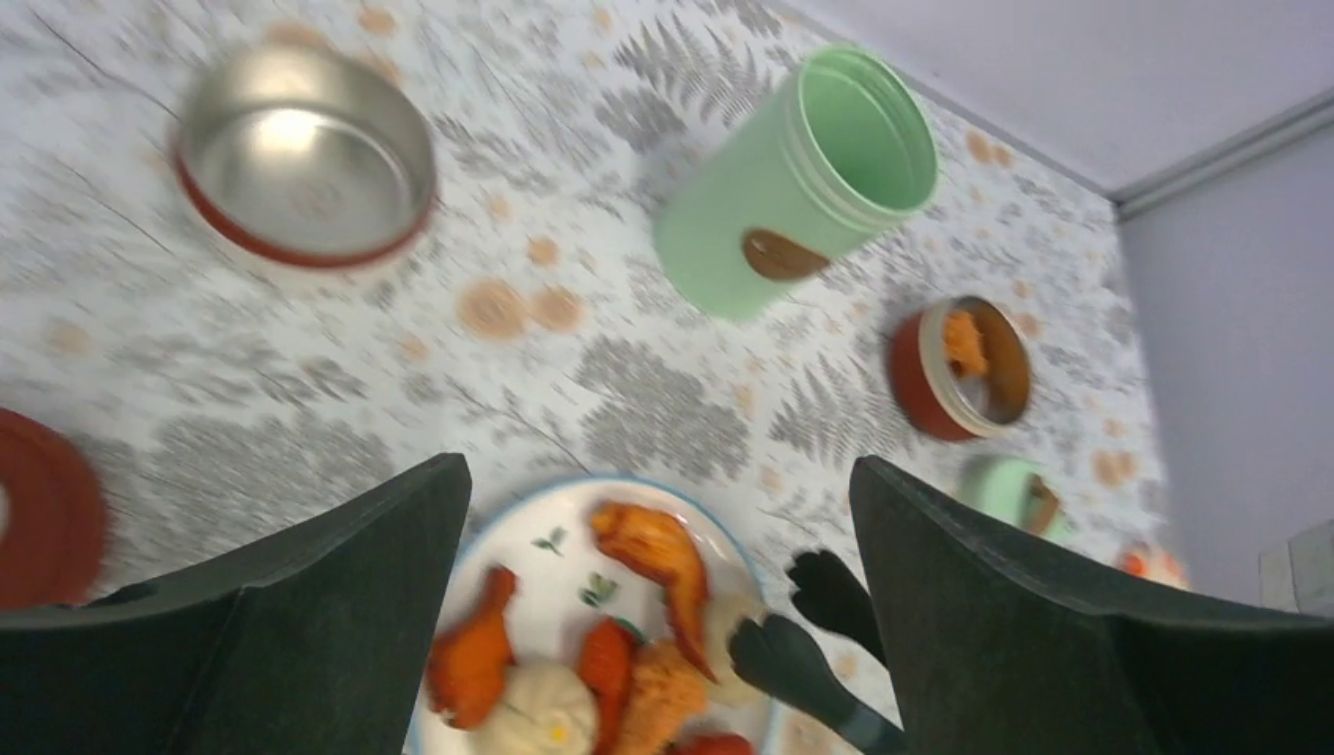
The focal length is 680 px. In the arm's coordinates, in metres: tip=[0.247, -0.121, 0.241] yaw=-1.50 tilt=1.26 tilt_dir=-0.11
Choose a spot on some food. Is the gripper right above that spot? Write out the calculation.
Food: at (543, 716)
Where the gripper would land: (439, 555)
Gap right in the image ≈ 0.047 m
Gap up in the image ≈ -0.073 m
Image right, in the arm's axes = (cos(yaw), sin(yaw)) = (cos(-1.50), sin(-1.50)) = (0.071, -0.997)
Image up, in the arm's axes = (-sin(yaw), cos(yaw)) = (0.997, 0.071)
Move = gap right × image right + gap up × image up = 0.047 × (0.071, -0.997) + (-0.073) × (0.997, 0.071) = (-0.069, -0.052) m
Goal = tip + move = (0.247, -0.121) + (-0.069, -0.052) = (0.178, -0.173) m
Length of the move = √((-0.069)² + (-0.052)²) = 0.086 m
Lined up (within 0.02 m)? 0.086 ≥ 0.02, so no
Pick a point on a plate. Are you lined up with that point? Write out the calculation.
Plate: at (576, 585)
Where the gripper would land: (439, 555)
Gap right in the image ≈ 0.073 m
Gap up in the image ≈ -0.013 m
Image right, in the arm's axes = (cos(yaw), sin(yaw)) = (cos(-1.50), sin(-1.50)) = (0.071, -0.997)
Image up, in the arm's axes = (-sin(yaw), cos(yaw)) = (0.997, 0.071)
Move = gap right × image right + gap up × image up = 0.073 × (0.071, -0.997) + (-0.013) × (0.997, 0.071) = (-0.008, -0.074) m
Goal = tip + move = (0.247, -0.121) + (-0.008, -0.074) = (0.239, -0.195) m
Length of the move = √((-0.008)² + (-0.074)²) = 0.074 m
Lined up (within 0.02 m)? 0.074 ≥ 0.02, so no
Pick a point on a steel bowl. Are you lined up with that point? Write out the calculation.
Steel bowl: at (302, 158)
Where the gripper would land: (439, 555)
Gap right in the image ≈ -0.097 m
Gap up in the image ≈ 0.206 m
Image right, in the arm's axes = (cos(yaw), sin(yaw)) = (cos(-1.50), sin(-1.50)) = (0.071, -0.997)
Image up, in the arm's axes = (-sin(yaw), cos(yaw)) = (0.997, 0.071)
Move = gap right × image right + gap up × image up = -0.097 × (0.071, -0.997) + 0.206 × (0.997, 0.071) = (0.198, 0.111) m
Goal = tip + move = (0.247, -0.121) + (0.198, 0.111) = (0.445, -0.010) m
Length of the move = √(0.198² + 0.111²) = 0.227 m
Lined up (within 0.02 m)? 0.227 ≥ 0.02, so no
